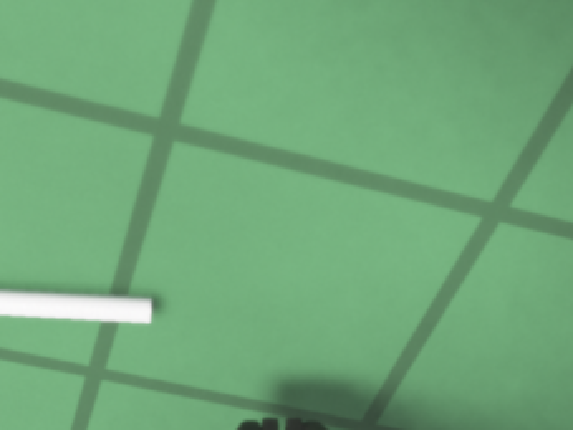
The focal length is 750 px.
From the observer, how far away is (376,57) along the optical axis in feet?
0.25

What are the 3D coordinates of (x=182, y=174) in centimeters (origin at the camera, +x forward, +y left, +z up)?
(8.3, 1.1, 0.5)

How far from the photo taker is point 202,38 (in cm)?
7.4

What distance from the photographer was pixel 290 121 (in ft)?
0.26

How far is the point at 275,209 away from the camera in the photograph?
0.284ft

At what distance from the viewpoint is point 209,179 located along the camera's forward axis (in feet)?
0.27

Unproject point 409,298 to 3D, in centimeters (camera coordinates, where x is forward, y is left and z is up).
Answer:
(9.6, -1.5, -1.0)

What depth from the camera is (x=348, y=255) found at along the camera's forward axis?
0.09 metres

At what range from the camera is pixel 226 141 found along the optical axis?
3.18 inches

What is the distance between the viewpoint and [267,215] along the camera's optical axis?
0.09 m

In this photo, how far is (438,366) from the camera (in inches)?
4.07
